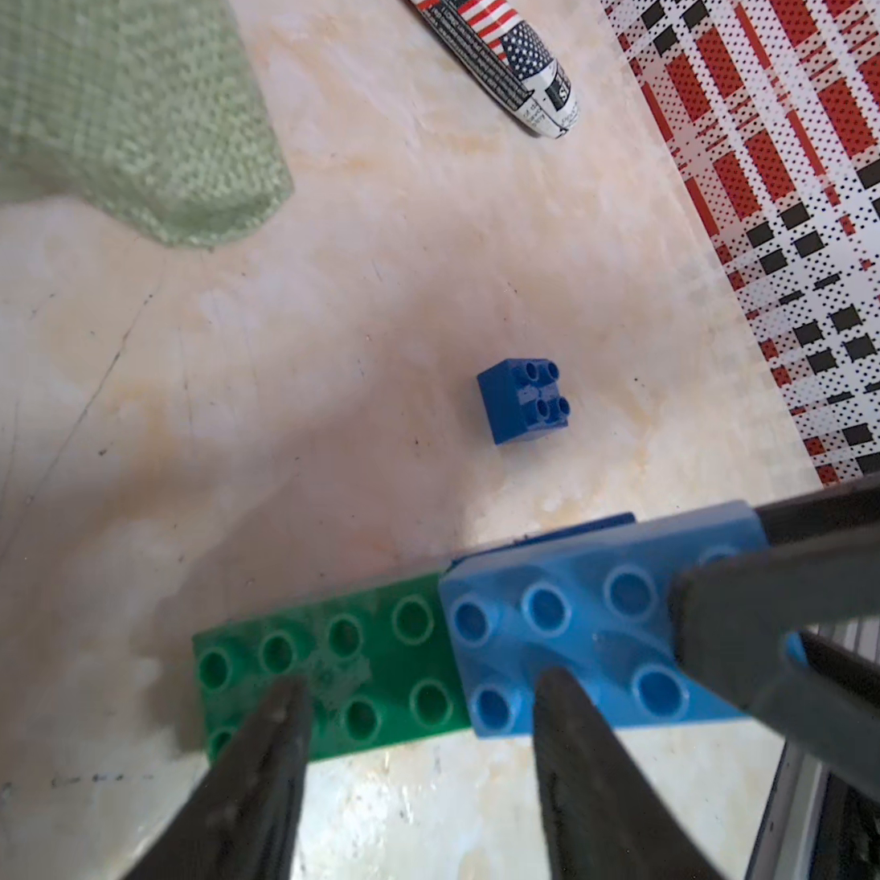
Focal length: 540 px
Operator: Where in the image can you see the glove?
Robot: I don't see any glove in this image.
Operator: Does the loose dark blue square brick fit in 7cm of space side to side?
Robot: yes
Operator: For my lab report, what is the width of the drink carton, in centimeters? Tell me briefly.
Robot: I can't see the drink carton here.
